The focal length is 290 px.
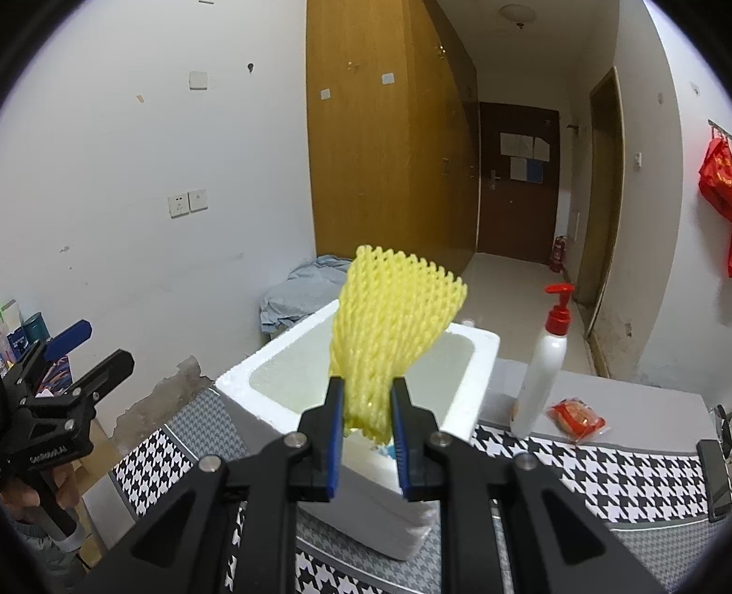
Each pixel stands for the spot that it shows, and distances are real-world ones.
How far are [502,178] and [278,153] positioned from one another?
2.953 meters

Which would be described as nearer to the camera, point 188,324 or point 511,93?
point 188,324

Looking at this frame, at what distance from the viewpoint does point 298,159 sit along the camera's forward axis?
1394 mm

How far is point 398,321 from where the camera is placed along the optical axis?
13.5cm

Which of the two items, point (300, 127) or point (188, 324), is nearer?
point (188, 324)

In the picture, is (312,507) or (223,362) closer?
(312,507)

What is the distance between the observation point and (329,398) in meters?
0.102

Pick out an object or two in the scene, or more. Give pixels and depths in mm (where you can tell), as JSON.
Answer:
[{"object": "white foam box", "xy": [464, 414], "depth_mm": 159}, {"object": "yellow foam net sleeve", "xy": [394, 330]}]

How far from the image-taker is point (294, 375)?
25.3cm

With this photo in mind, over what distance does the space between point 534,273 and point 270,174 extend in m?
2.995

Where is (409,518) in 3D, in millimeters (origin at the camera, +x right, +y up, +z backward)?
(26, -130, -129)

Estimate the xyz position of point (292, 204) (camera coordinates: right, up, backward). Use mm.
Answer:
(-392, 494, -1431)

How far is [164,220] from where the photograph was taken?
837 mm

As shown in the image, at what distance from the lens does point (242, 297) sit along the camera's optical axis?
125.9 cm

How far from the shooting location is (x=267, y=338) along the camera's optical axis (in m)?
1.450

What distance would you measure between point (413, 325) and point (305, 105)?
1637 mm

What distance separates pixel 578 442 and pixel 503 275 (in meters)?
2.907

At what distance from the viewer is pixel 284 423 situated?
15.8cm
